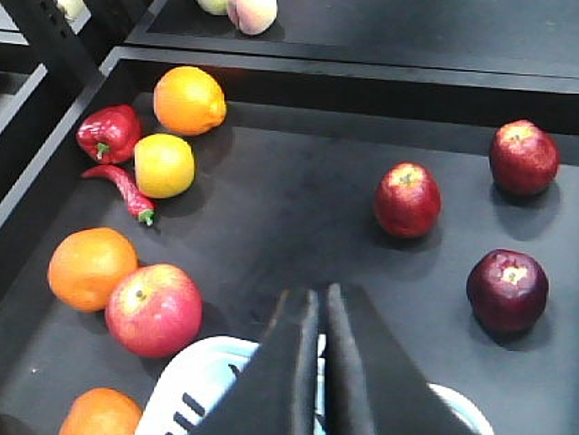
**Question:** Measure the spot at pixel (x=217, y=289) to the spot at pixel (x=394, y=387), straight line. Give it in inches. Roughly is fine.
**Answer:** 24

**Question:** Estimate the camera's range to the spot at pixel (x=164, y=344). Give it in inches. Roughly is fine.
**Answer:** 28

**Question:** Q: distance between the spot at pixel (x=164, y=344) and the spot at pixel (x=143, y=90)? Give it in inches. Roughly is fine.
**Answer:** 18

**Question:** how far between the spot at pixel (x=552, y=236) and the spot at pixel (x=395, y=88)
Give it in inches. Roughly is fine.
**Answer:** 10

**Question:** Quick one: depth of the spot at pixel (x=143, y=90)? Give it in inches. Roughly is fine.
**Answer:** 41

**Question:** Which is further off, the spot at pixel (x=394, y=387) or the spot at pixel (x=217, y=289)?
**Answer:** spot at pixel (x=217, y=289)

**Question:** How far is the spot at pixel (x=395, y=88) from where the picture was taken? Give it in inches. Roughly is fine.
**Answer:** 31

